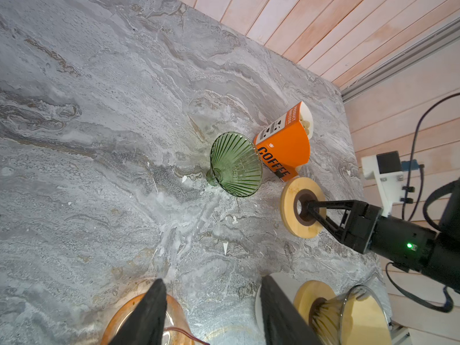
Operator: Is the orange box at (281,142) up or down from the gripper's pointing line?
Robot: down
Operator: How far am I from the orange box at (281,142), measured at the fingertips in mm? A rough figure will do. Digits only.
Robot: 329
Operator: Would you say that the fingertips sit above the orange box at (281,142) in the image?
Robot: no
